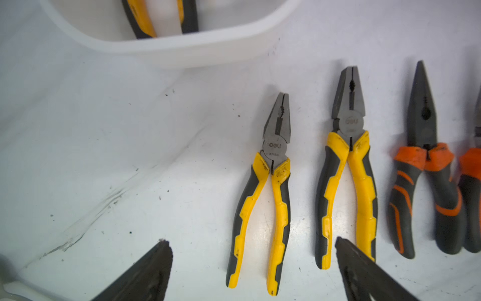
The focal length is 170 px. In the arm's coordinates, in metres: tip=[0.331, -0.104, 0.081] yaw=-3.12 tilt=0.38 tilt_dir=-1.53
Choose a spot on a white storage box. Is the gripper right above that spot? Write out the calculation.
White storage box: pixel (228, 35)
Where the gripper would land: (249, 204)
Gap right in the picture: about -0.012 m
Gap up in the picture: about 0.111 m
Picture right, in the arm's axes = (cos(yaw), sin(yaw)) = (cos(-3.12), sin(-3.12)) = (-1.000, -0.022)
Picture up, in the arm's axes = (-sin(yaw), cos(yaw)) = (0.022, -1.000)
Move = gap right * picture right + gap up * picture up = -0.012 * (-1.000, -0.022) + 0.111 * (0.022, -1.000) = (0.014, -0.111) m
New position = tip + move = (0.331, -0.104) + (0.014, -0.111) = (0.345, -0.215) m
Length of the move = sqrt(0.014^2 + (-0.111)^2) = 0.112 m
Lined up (within 0.02 m)? 0.112 >= 0.02, so no
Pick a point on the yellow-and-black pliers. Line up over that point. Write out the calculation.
Yellow-and-black pliers: pixel (271, 161)
Where the gripper would land: (249, 204)
Gap right in the picture: about 0.020 m
Gap up in the picture: about 0.037 m
Picture right, in the arm's axes = (cos(yaw), sin(yaw)) = (cos(-3.12), sin(-3.12)) = (-1.000, -0.022)
Picture up, in the arm's axes = (-sin(yaw), cos(yaw)) = (0.022, -1.000)
Move = gap right * picture right + gap up * picture up = 0.020 * (-1.000, -0.022) + 0.037 * (0.022, -1.000) = (-0.019, -0.037) m
New position = tip + move = (0.331, -0.104) + (-0.019, -0.037) = (0.312, -0.141) m
Length of the move = sqrt((-0.019)^2 + (-0.037)^2) = 0.042 m
Lined up before the move (within 0.02 m)? 0.042 >= 0.02, so no
